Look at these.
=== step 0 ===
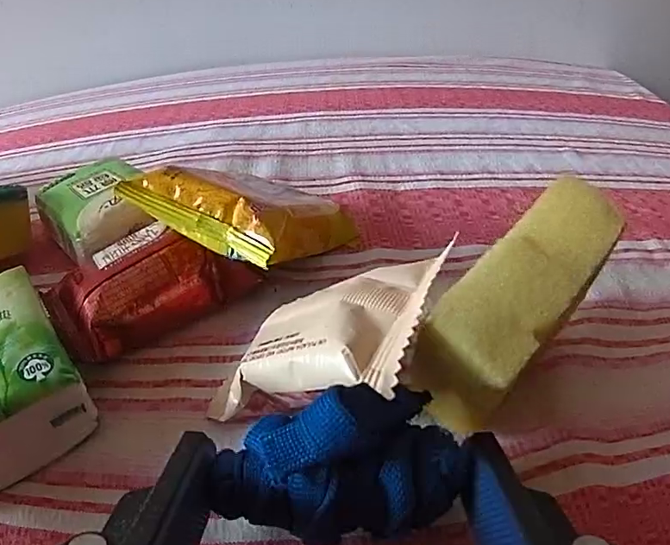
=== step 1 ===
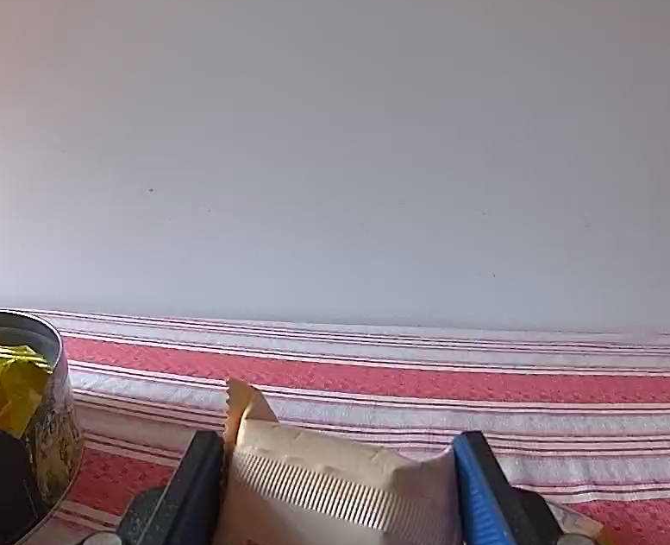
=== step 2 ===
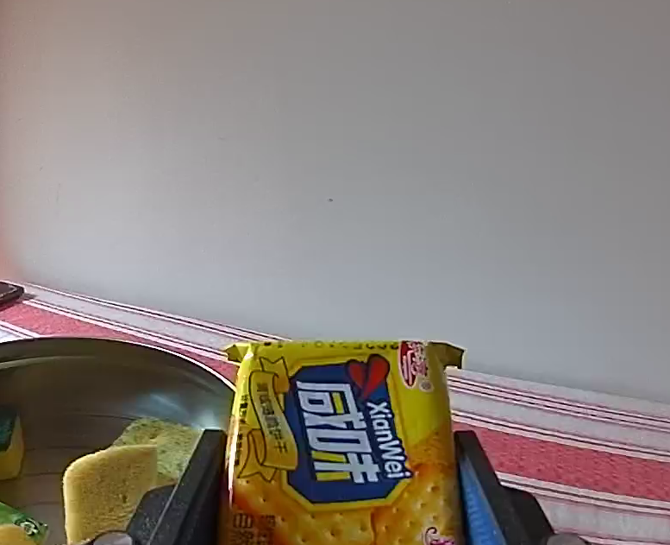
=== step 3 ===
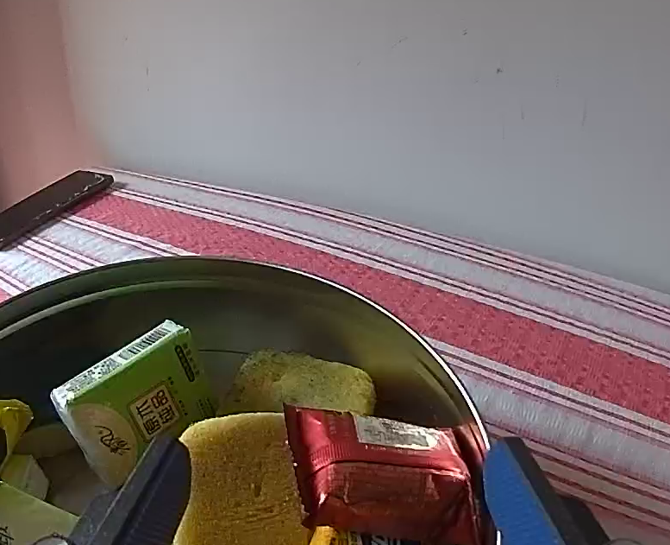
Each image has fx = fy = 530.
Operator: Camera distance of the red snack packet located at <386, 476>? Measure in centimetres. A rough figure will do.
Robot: 15 cm
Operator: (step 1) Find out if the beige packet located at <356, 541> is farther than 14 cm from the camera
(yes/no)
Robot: no
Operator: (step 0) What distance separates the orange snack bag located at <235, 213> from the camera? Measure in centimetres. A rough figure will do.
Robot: 15 cm
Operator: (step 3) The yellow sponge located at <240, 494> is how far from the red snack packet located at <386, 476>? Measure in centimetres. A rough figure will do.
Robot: 5 cm
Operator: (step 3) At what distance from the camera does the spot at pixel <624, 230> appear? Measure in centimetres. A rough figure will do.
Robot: 34 cm
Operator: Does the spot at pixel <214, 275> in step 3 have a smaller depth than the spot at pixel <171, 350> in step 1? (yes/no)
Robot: yes
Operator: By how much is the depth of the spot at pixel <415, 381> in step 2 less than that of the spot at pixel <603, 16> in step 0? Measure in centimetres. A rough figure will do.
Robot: 34 cm
